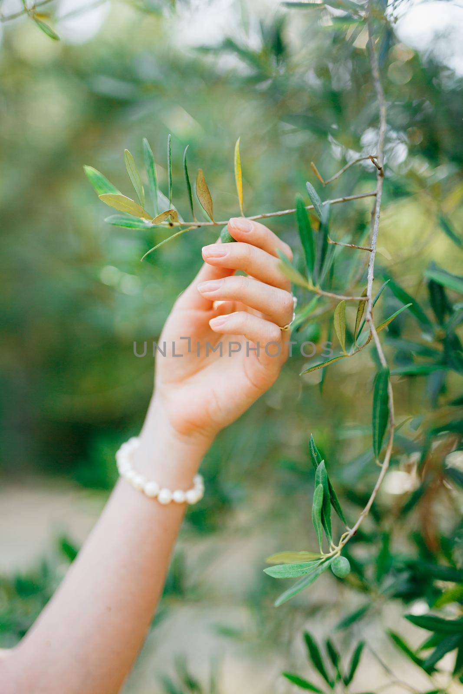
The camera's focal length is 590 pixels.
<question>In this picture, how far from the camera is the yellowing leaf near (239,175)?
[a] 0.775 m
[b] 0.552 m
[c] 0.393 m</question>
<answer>c</answer>
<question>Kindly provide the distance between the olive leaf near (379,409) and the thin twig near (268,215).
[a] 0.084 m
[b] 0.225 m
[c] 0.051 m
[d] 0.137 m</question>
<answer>d</answer>
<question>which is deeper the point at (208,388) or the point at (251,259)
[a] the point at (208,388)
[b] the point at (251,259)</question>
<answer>a</answer>
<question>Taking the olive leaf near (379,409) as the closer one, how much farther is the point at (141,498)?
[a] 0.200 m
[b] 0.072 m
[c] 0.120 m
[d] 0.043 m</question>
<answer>a</answer>
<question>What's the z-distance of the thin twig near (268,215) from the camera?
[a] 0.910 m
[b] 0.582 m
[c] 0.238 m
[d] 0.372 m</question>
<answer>d</answer>
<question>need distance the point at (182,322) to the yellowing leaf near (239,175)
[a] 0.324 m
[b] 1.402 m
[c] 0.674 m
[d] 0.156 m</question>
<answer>d</answer>
